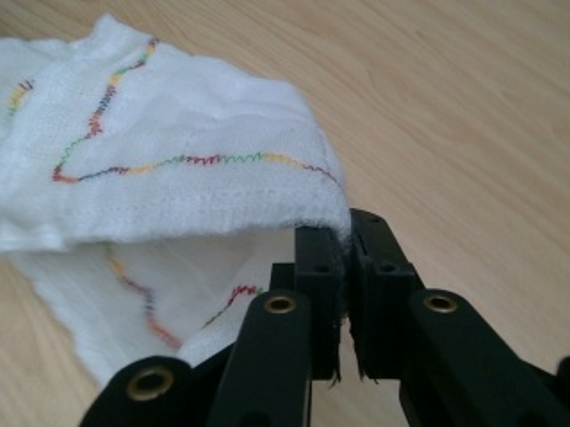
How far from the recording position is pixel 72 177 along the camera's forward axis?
15.4 centimetres

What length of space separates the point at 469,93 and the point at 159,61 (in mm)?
192

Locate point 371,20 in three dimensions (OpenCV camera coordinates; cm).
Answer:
(6.4, -14.2, 28.0)

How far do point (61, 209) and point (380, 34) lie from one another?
234 millimetres

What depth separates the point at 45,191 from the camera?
0.153 m

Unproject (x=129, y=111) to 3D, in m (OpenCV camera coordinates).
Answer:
(-0.069, -0.046, 0.175)

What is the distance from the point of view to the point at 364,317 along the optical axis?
0.248ft

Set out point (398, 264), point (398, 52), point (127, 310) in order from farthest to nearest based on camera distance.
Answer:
point (398, 52) > point (127, 310) > point (398, 264)

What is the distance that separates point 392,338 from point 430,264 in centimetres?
12.1

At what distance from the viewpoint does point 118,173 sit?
0.478 feet

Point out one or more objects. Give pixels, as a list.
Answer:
- cloth (198, 178)

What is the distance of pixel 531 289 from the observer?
0.182m

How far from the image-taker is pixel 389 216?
0.647 feet

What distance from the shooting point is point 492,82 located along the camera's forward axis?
257 mm

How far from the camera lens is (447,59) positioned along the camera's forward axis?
265 millimetres

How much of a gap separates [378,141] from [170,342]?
0.154 m

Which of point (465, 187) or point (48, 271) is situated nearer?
point (48, 271)

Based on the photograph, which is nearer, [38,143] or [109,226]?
[109,226]
